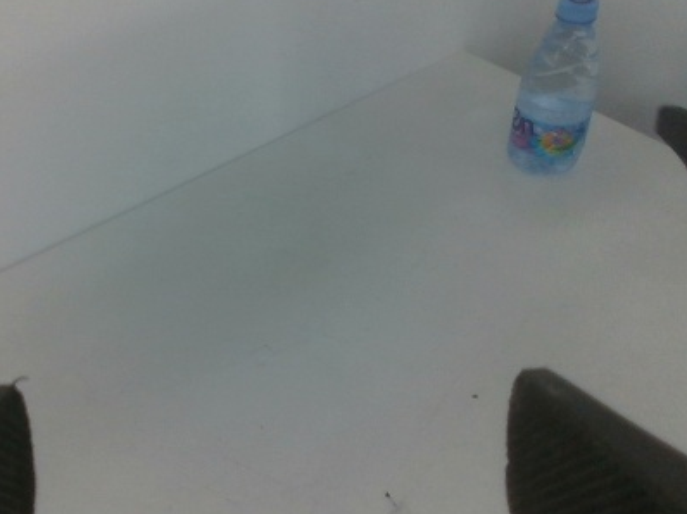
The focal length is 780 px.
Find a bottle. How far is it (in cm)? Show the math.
Pixel: (554, 87)
Edges: (524, 75), (596, 90)
Apparent size = sqrt((596 - 524)^2 + (90 - 75)^2) = 74 px
Real size: about 6.3 cm
Distance = focal length * real size / apparent size = 780 * 6.3 / 74 = 66.4 cm
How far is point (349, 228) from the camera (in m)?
0.688
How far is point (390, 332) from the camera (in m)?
0.595
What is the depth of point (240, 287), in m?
0.648
